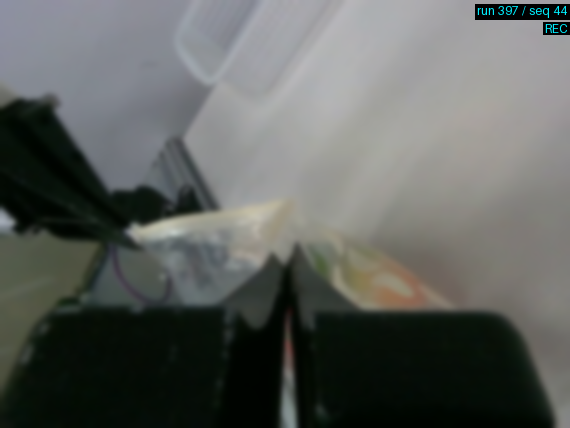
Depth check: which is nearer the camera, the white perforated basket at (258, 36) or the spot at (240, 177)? The white perforated basket at (258, 36).
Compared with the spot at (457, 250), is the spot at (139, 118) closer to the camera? Nope.
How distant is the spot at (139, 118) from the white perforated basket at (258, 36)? 40 cm.
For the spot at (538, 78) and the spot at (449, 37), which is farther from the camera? The spot at (449, 37).
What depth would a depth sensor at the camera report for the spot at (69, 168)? 28 cm.
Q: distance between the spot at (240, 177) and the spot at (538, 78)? 40 cm.
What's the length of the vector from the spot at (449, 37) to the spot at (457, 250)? 24 cm.
